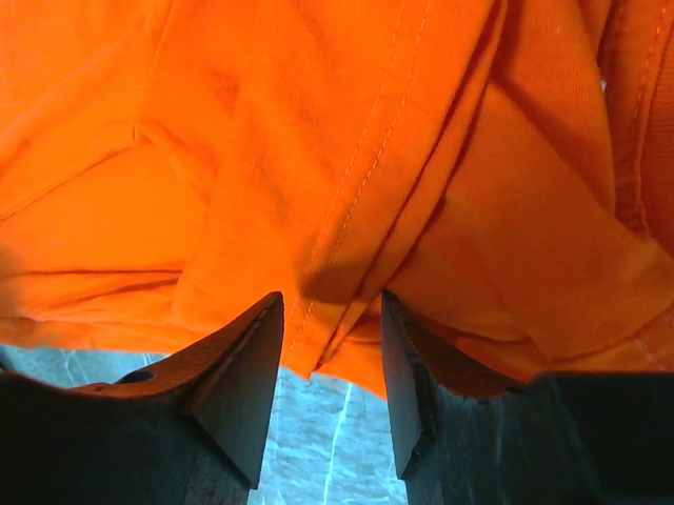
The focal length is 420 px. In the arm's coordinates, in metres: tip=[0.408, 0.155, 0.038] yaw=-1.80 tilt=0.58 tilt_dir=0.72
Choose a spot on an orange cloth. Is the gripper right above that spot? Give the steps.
Orange cloth: pixel (206, 155)
Spot straight below the gripper: (332, 299)
Gap right in the picture ≈ -0.061 m
Gap up in the picture ≈ 0.041 m
Picture right, in the arm's axes = (cos(yaw), sin(yaw)) = (cos(-1.80), sin(-1.80)) = (-0.227, -0.974)
Picture up, in the arm's axes = (-sin(yaw), cos(yaw)) = (0.974, -0.227)
Move = gap right × picture right + gap up × picture up = -0.061 × (-0.227, -0.974) + 0.041 × (0.974, -0.227) = (0.054, 0.050) m
New position = tip + move = (0.408, 0.155) + (0.054, 0.050) = (0.462, 0.205) m
Distance to move = √(0.054² + 0.050²) = 0.074 m
Lined up (within 0.02 m)? 0.074 ≥ 0.02, so no
